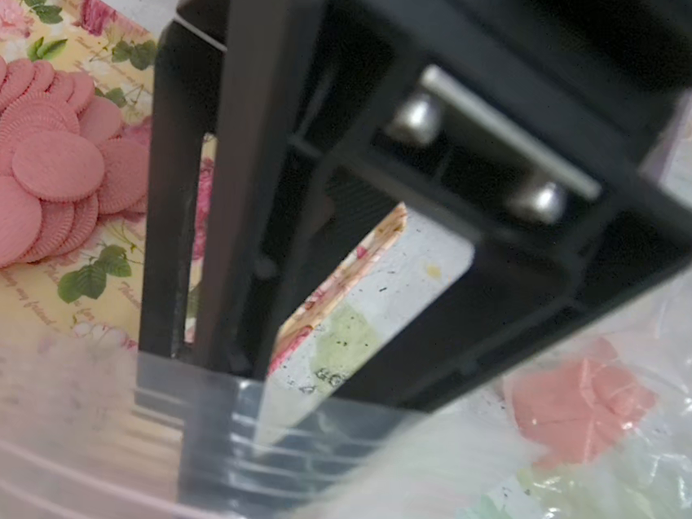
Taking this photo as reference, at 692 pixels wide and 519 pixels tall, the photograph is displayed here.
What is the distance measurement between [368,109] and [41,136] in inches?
9.01

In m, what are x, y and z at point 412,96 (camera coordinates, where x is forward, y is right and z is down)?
(0.072, 0.007, -0.018)

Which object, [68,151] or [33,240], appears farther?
[68,151]

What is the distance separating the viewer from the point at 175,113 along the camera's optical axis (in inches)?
4.61

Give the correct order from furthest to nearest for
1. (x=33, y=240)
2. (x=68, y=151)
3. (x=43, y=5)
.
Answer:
(x=43, y=5) > (x=68, y=151) > (x=33, y=240)

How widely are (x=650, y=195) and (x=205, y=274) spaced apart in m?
0.059

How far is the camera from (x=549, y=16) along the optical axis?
7.3cm

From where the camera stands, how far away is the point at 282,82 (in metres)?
0.070

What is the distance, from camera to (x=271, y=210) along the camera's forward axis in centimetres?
7.9

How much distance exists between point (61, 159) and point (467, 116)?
222mm

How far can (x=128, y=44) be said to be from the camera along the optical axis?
1.084 ft

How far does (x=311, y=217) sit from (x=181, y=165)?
51mm

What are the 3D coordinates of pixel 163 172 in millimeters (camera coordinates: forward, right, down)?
(118, -41, -19)

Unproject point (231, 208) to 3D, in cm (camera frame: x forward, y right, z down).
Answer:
(7.8, -1.7, -0.7)

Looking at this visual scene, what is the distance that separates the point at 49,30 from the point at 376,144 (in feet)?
1.128

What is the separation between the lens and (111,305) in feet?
0.730

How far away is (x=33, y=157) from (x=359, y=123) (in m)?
0.219

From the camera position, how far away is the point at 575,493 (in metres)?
0.234

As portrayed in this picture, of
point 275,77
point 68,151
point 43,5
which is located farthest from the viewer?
point 43,5

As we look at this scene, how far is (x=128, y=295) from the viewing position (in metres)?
0.228

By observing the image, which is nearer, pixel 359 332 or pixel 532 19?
pixel 532 19

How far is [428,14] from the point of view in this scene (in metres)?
0.068
